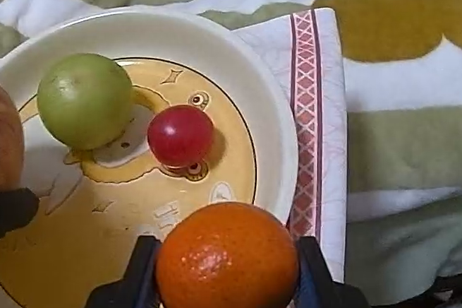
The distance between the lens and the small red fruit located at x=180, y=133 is 206 millimeters.
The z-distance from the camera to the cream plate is 197 millimeters.
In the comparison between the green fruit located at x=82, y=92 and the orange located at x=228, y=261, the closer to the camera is the orange.
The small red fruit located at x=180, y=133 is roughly 32 millimeters across.
